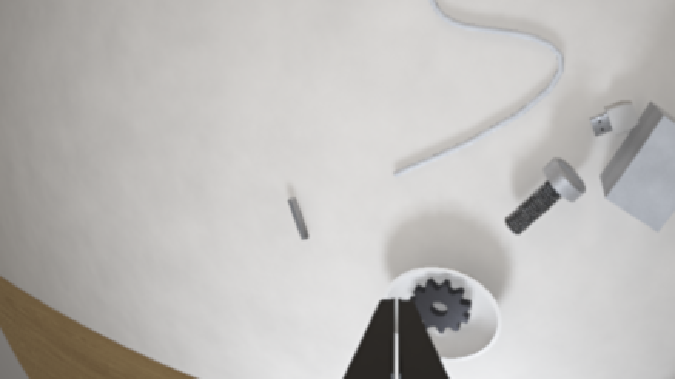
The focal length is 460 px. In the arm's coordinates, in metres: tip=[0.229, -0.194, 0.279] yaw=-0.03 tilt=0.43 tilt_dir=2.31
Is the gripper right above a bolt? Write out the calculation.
Bolt: pixel (547, 194)
Spot straight below the gripper: (488, 121)
Error right in the picture ≈ 0.045 m
Error up in the picture ≈ -0.038 m
Picture right, in the arm's axes = (cos(yaw), sin(yaw)) = (cos(-0.03), sin(-0.03)) = (1.000, -0.030)
Picture up, in the arm's axes = (-sin(yaw), cos(yaw)) = (0.030, 1.000)
Move = error right × picture right + error up × picture up = 0.045 × (1.000, -0.030) + (-0.038) × (0.030, 1.000) = (0.044, -0.039) m
New position = tip + move = (0.229, -0.194) + (0.044, -0.039) = (0.273, -0.233) m
Length of the move = √(0.044² + (-0.039)²) = 0.059 m
Lined up (within 0.02 m)? 0.059 ≥ 0.02, so no
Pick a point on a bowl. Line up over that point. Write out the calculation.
Bowl: pixel (469, 332)
Spot straight below the gripper: (488, 121)
Error right in the picture ≈ 0.001 m
Error up in the picture ≈ -0.177 m
Picture right, in the arm's axes = (cos(yaw), sin(yaw)) = (cos(-0.03), sin(-0.03)) = (1.000, -0.030)
Picture up, in the arm's axes = (-sin(yaw), cos(yaw)) = (0.030, 1.000)
Move = error right × picture right + error up × picture up = 0.001 × (1.000, -0.030) + (-0.177) × (0.030, 1.000) = (-0.004, -0.177) m
New position = tip + move = (0.229, -0.194) + (-0.004, -0.177) = (0.225, -0.371) m
Length of the move = √((-0.004)² + (-0.177)²) = 0.177 m
Lined up before the move (within 0.02 m)? 0.177 ≥ 0.02, so no
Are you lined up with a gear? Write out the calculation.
Gear: pixel (446, 298)
Spot straight below the gripper: (488, 121)
Error right in the picture ≈ -0.019 m
Error up in the picture ≈ -0.140 m
Picture right, in the arm's axes = (cos(yaw), sin(yaw)) = (cos(-0.03), sin(-0.03)) = (1.000, -0.030)
Picture up, in the arm's axes = (-sin(yaw), cos(yaw)) = (0.030, 1.000)
Move = error right × picture right + error up × picture up = -0.019 × (1.000, -0.030) + (-0.140) × (0.030, 1.000) = (-0.023, -0.139) m
New position = tip + move = (0.229, -0.194) + (-0.023, -0.139) = (0.206, -0.333) m
Length of the move = √((-0.023)² + (-0.139)²) = 0.141 m
Lined up (within 0.02 m)? 0.141 ≥ 0.02, so no
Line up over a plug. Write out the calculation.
Plug: pixel (615, 119)
Spot straight below the gripper: (488, 121)
Error right in the picture ≈ 0.084 m
Error up in the picture ≈ 0.014 m
Picture right, in the arm's axes = (cos(yaw), sin(yaw)) = (cos(-0.03), sin(-0.03)) = (1.000, -0.030)
Picture up, in the arm's axes = (-sin(yaw), cos(yaw)) = (0.030, 1.000)
Move = error right × picture right + error up × picture up = 0.084 × (1.000, -0.030) + 0.014 × (0.030, 1.000) = (0.084, 0.011) m
New position = tip + move = (0.229, -0.194) + (0.084, 0.011) = (0.313, -0.183) m
Length of the move = √(0.084² + 0.011²) = 0.085 m
Lined up before the move (within 0.02 m)? 0.085 ≥ 0.02, so no
